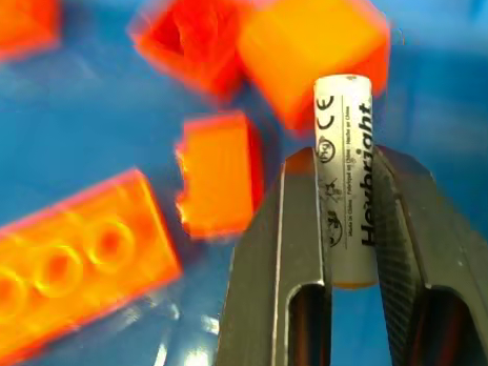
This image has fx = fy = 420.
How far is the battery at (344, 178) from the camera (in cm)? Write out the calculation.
True size ≈ 4.8 cm
Endpoints: (342, 75), (348, 287)
Size in pixels = √((348 − 342)² + (287 − 75)²) = 212 px
Depth = focal length × true size ÷ size in pixels = 420 × 4.8 ÷ 212 = 9.5 cm
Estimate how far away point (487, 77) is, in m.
0.13
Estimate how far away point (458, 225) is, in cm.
6.7
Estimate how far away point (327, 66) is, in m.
0.11
